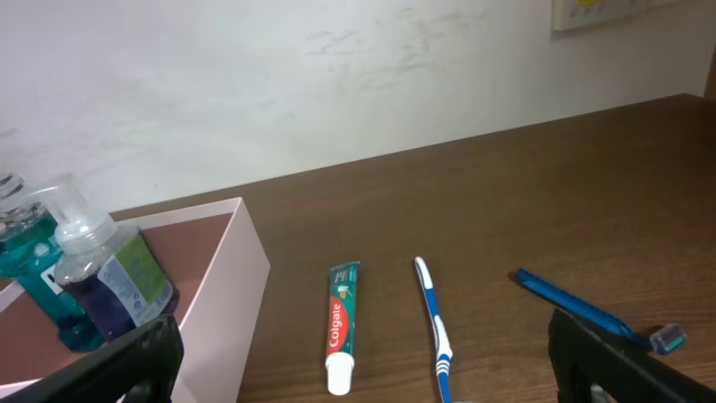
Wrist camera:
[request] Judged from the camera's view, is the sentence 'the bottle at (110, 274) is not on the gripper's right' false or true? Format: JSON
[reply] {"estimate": "true"}
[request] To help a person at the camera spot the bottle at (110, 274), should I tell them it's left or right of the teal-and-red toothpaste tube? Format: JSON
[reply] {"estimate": "left"}
